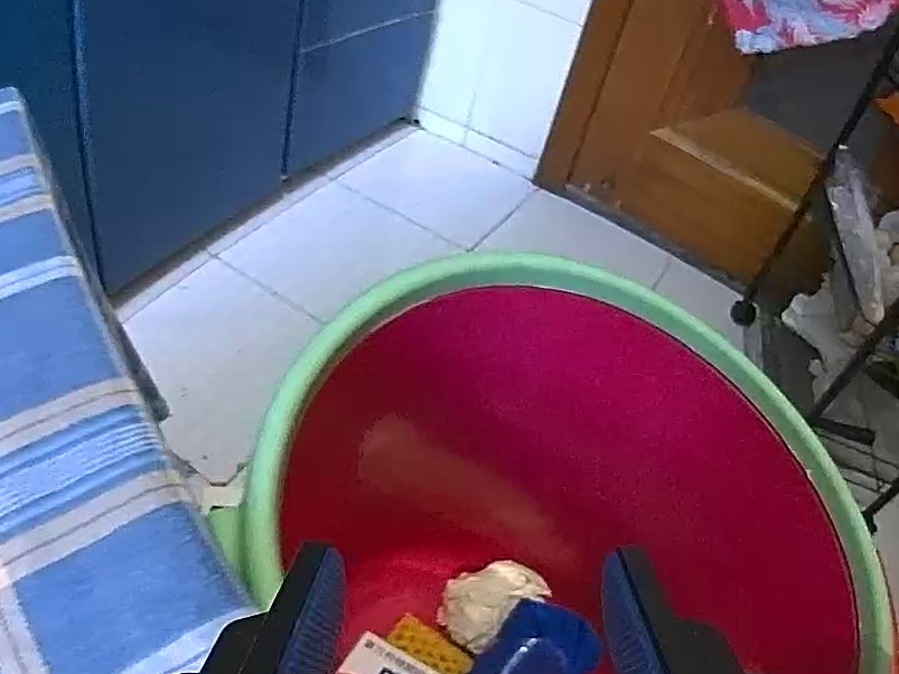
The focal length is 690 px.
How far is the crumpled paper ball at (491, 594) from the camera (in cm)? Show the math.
Real size ≈ 6.5 cm
Endpoints: (446, 630), (526, 567)
Apparent size = √((526 − 446)² + (630 − 567)²) = 102 px
Depth = focal length × real size / apparent size = 690 × 6.5 / 102 = 44.0 cm
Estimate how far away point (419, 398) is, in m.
0.31
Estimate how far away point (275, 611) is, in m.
0.10
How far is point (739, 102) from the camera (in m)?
1.04
